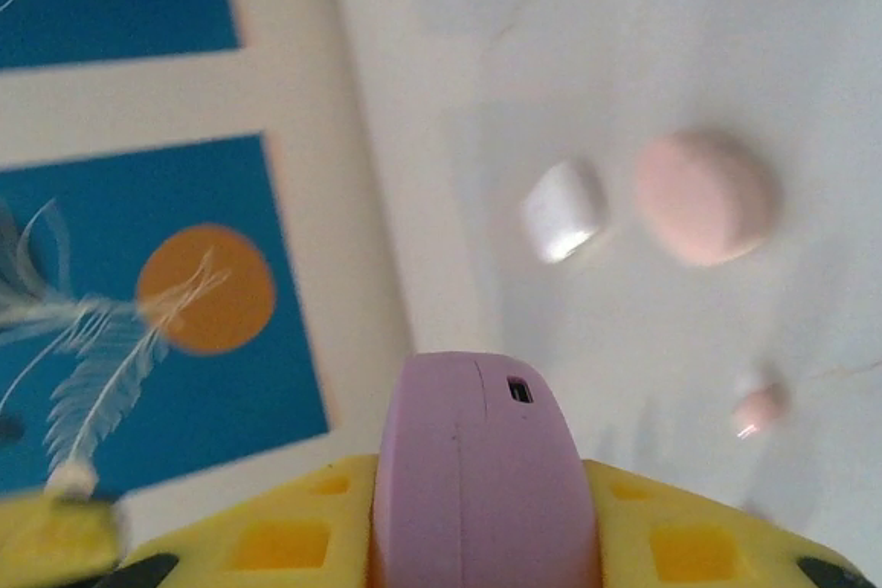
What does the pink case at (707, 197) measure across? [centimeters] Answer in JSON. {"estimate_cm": 5.6}
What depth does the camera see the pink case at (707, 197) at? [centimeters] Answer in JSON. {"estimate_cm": 21.2}
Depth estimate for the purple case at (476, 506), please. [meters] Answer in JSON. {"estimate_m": 0.068}
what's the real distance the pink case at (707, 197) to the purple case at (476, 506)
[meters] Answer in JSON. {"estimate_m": 0.175}
